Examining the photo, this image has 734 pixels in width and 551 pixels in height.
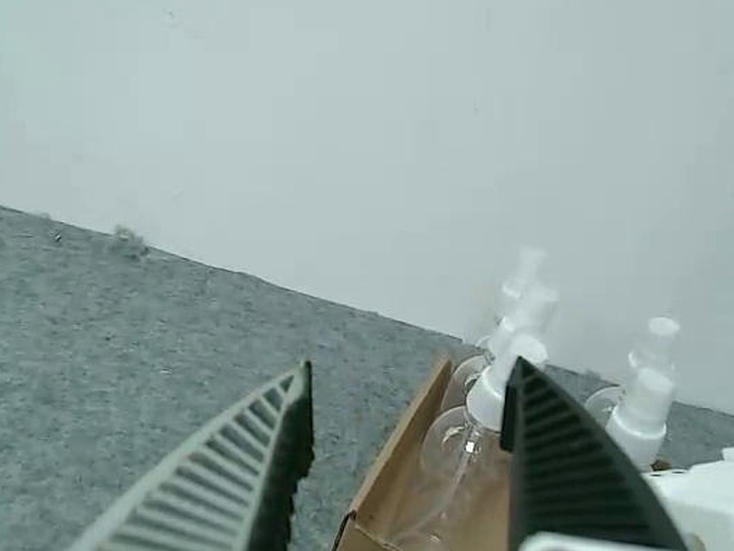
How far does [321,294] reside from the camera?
576 mm

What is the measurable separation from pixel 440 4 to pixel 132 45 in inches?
9.57

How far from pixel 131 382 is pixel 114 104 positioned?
0.805ft

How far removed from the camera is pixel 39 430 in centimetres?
35.7

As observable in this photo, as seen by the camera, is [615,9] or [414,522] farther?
[615,9]

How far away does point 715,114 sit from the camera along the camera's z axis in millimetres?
474

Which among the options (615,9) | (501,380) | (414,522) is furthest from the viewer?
(615,9)

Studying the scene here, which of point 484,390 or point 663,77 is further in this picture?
point 663,77

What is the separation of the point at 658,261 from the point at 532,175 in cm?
13.6

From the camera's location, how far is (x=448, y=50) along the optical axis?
0.475 metres

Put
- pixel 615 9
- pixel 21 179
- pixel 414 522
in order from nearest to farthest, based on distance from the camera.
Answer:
pixel 414 522 < pixel 615 9 < pixel 21 179

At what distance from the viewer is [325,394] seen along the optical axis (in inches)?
17.72

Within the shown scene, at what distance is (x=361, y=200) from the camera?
536mm

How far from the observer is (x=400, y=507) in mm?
364

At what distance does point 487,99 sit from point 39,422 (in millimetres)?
379

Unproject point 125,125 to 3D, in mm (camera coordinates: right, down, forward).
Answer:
(-202, -125, 531)

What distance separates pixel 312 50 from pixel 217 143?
0.113 metres

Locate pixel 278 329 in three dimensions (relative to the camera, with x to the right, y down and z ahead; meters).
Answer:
(-0.072, 0.044, 0.510)

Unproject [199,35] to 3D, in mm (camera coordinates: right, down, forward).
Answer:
(-130, -187, 492)

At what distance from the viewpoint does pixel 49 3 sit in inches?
19.47

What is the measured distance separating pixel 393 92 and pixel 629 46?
177 millimetres

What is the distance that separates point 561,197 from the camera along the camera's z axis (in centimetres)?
51.6
